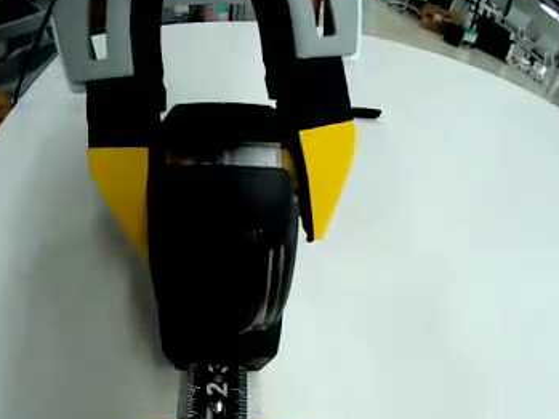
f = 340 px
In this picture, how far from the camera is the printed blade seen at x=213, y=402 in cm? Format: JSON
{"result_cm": 11}

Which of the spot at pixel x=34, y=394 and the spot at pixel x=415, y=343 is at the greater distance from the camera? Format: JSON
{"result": "spot at pixel x=415, y=343"}

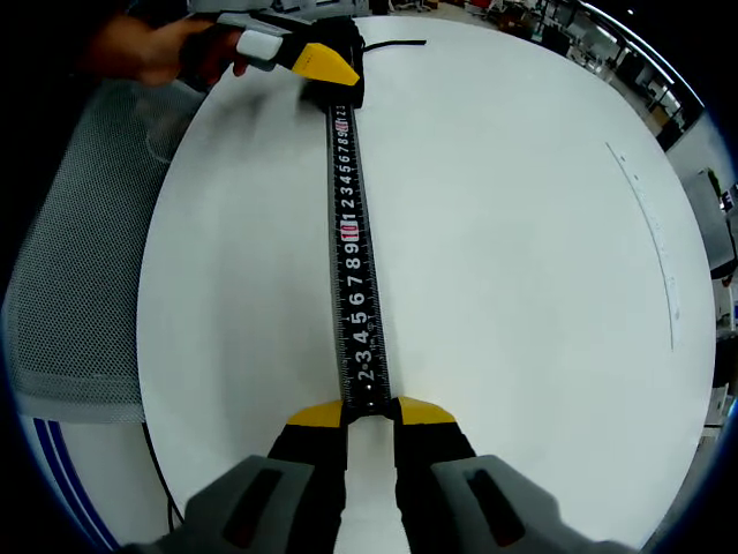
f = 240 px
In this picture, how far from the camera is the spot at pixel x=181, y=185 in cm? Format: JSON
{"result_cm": 17}

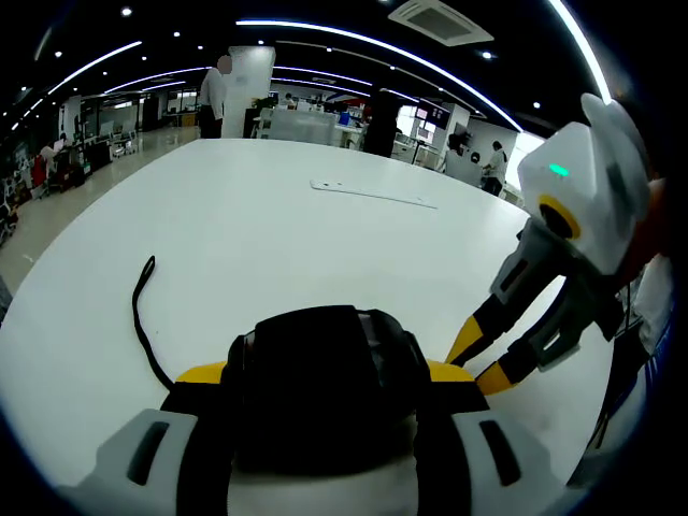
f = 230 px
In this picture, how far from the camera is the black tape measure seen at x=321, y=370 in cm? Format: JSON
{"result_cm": 7}

